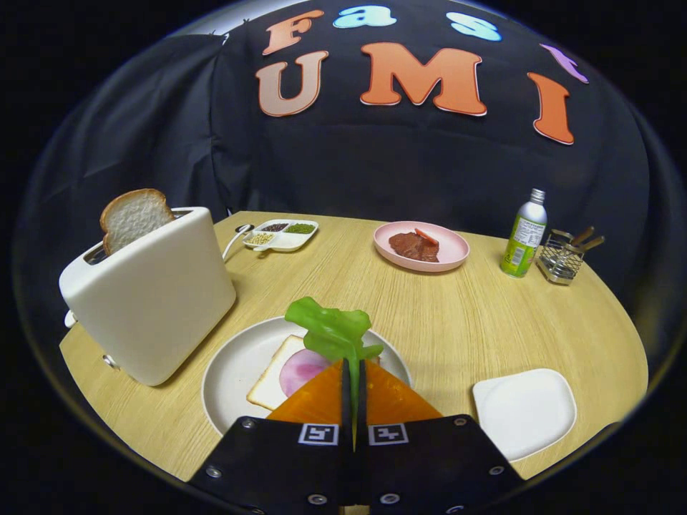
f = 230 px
What depth does the camera see the bread @ (x=270, y=379) at? Somewhere near 18.4 cm.
What depth does the camera see the point at (x=544, y=202) at? Somewhere near 51.5 cm.
What depth does the camera see the point at (x=167, y=347) at? Somewhere near 18.3 cm.
What depth does the camera see the point at (x=436, y=366) at? Somewhere near 22.2 cm.
What depth does the camera see the point at (x=169, y=341) at? Somewhere near 18.6 cm.
